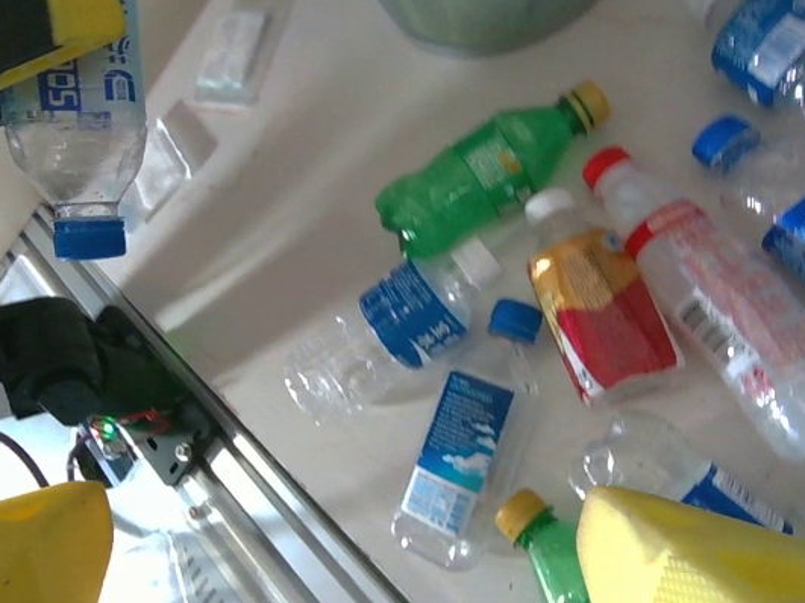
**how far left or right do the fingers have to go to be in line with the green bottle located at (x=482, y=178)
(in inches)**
3.5 in to the right

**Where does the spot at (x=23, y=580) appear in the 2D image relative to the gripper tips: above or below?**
below

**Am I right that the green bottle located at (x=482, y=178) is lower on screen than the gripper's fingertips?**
no

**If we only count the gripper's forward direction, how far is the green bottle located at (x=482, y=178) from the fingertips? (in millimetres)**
307 mm

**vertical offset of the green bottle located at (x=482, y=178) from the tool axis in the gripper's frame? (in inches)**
1.1 in down

